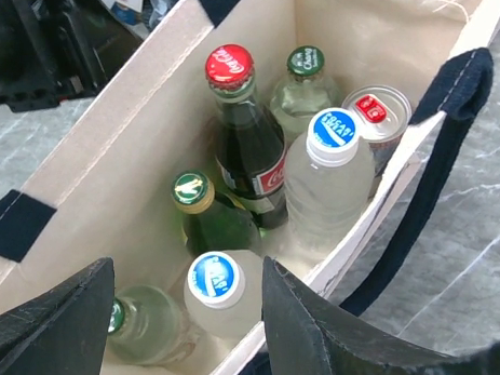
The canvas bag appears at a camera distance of eleven inches.
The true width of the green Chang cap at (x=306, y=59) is one inch.
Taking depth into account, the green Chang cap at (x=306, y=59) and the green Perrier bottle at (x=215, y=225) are six inches apart.
